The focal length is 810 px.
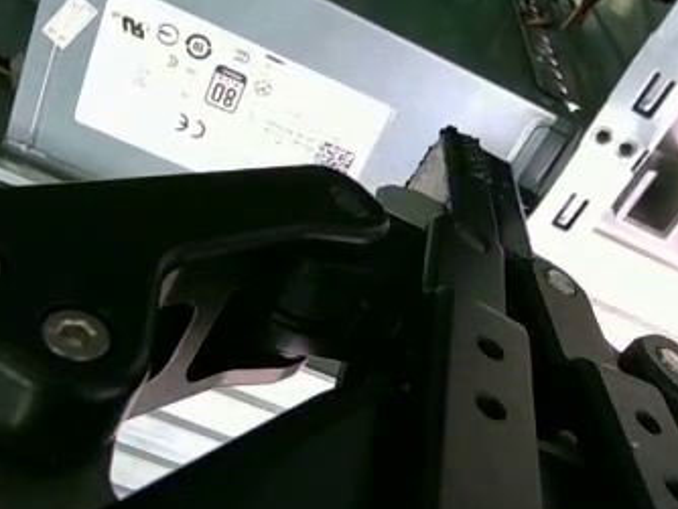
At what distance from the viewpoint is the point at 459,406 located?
0.082 meters

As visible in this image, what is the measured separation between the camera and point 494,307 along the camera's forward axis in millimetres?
107

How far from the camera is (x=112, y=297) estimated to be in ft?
0.277

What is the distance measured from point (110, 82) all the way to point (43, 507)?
0.535ft

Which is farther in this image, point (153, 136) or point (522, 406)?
point (153, 136)

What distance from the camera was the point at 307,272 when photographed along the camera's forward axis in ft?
0.368

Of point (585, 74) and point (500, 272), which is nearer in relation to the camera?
point (500, 272)

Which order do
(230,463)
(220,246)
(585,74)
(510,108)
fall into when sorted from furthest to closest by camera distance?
1. (585,74)
2. (510,108)
3. (220,246)
4. (230,463)

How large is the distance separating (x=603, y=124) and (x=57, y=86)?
0.472ft

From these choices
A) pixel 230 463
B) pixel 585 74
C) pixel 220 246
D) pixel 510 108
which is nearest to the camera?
pixel 230 463

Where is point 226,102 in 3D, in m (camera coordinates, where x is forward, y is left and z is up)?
(0.218, 0.030, 0.041)

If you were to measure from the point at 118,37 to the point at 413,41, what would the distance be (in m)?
0.076

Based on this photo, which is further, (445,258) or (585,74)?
(585,74)

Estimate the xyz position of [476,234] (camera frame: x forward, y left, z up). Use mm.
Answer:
(123, -21, 3)

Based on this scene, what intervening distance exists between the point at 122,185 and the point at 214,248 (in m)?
0.014

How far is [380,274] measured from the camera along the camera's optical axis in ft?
0.387

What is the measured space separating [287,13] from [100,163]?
0.232 ft

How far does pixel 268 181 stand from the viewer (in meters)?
0.114

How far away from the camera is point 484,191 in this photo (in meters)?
0.142

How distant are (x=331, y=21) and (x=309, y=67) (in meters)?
0.014

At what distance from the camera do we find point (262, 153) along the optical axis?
22.5cm

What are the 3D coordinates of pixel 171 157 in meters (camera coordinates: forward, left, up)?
(0.229, 0.046, 0.027)

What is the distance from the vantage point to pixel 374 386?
9.5 cm
